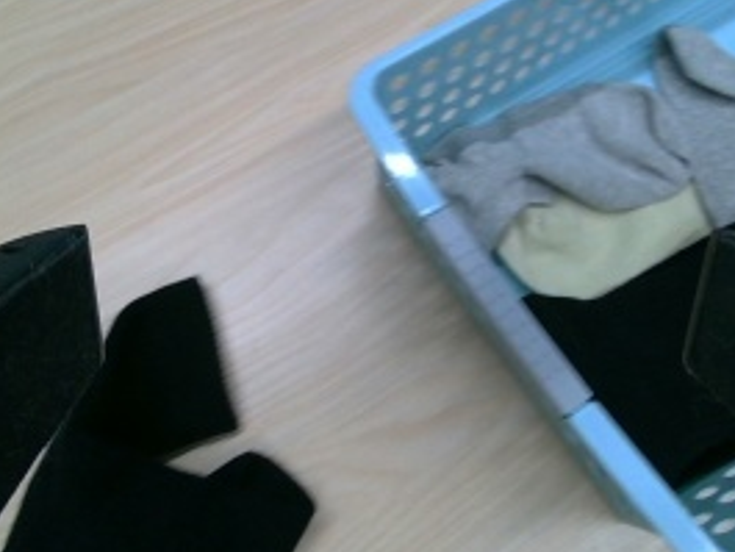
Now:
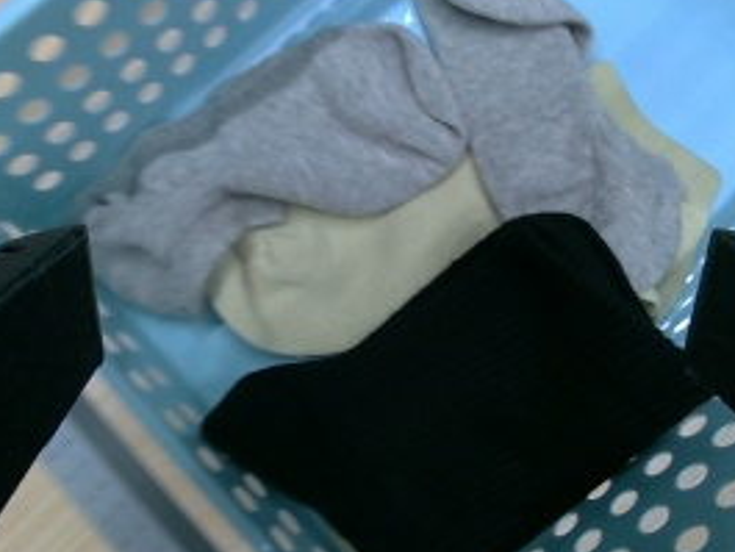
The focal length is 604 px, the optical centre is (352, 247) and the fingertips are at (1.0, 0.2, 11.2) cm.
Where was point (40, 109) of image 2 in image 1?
[428, 90]
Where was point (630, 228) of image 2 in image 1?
out of view
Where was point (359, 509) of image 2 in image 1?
[612, 394]
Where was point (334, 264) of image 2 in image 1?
[584, 241]
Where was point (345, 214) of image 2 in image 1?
[597, 207]
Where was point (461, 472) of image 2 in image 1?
[687, 388]
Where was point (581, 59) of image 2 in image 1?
out of view
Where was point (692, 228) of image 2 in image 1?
out of view
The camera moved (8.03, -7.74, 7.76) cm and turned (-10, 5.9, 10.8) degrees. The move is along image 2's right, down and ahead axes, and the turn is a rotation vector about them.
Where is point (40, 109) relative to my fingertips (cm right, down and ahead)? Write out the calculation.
Match in image 1: (428, 90)
Lens distortion: small
Without the rotation = (428, 90) rotated by (10, -5.9, -10.8) degrees = (326, -34)
Disparity in x = 326 - 40 = 286 px
Pixels from centre = 326 - 352 = -26 px
Depth = (focal length · move right - pixels from centre · move ahead) / disparity = (604 · 8.03 - (-26) · 7.76) / 286 = (4850.12 - (-201.76)) / 286 = 5051.88 / 286 = 17.7 cm
Right of the camera = (x - centre x) · depth / focal length = (40 - 352) · 17.7 / 604 = -9.1 cm
Down from the camera = (y - centre y) · depth / focal length = (109 - 247) · 17.7 / 604 = -4.0 cm
Offset = (right, down, depth) - fingertips = (-9.1, -4.0, 17.7) - (1.0, 0.2, 11.2) = (-10.1, -4.2, 6.5) cm
Would closing now pinch that exact spot? no
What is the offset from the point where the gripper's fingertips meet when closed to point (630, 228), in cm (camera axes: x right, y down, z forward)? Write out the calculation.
Match in image 1: out of view, so can't triangulate
Estimated depth ≈ 19.2 cm
Right of the camera = (x - centre x) · depth / focal length = (630 - 352) · 19.2 / 604 = 8.8 cm
Down from the camera = (y - centre y) · depth / focal length = (228 - 247) · 19.2 / 604 = -0.6 cm
Offset = (right, down, depth) - fingertips = (8.8, -0.6, 19.2) - (1.0, 0.2, 11.2) = (7.8, -0.8, 8.0) cm
Would closing now pinch that exact spot? no
